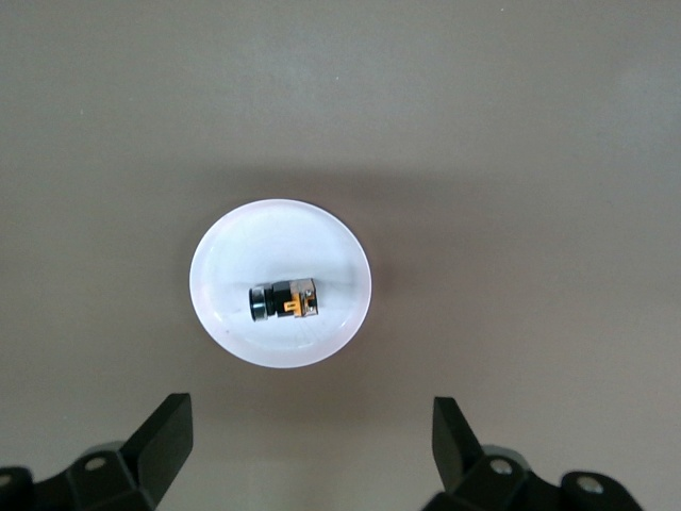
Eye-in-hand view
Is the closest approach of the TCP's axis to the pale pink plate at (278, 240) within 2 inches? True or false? False
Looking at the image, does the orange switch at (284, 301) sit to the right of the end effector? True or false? False
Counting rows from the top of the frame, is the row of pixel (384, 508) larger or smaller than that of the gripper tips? Larger
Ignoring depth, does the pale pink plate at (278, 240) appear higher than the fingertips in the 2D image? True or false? True
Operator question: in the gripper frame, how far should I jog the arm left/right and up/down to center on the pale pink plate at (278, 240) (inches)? left by 2.1; up by 1.8
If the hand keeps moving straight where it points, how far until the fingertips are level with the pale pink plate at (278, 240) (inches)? 10.6
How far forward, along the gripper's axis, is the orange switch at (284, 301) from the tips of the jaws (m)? 0.242
